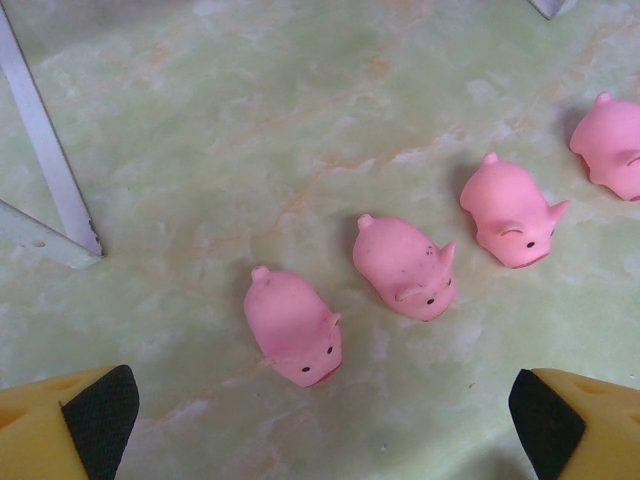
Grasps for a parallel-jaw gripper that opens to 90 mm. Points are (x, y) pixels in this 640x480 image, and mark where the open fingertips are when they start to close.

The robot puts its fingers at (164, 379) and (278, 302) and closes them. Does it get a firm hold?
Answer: No

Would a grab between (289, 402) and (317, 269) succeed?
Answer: Yes

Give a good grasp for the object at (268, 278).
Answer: [[238, 362], [348, 288]]

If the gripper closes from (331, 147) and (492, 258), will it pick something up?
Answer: No

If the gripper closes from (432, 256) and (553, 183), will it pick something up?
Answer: No

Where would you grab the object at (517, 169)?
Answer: [[422, 160], [592, 276]]

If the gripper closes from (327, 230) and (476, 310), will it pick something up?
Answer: Yes

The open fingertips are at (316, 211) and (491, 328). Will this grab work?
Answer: Yes

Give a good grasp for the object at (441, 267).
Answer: [[366, 319], [431, 228]]

